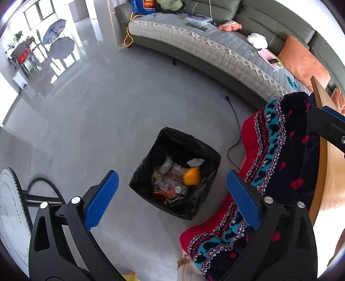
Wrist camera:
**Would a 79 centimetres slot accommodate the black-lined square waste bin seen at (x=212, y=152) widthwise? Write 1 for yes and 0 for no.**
1

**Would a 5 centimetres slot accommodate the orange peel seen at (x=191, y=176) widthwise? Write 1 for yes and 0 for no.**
0

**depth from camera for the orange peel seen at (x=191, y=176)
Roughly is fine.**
69 centimetres

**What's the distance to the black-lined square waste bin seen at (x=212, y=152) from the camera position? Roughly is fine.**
58 centimetres

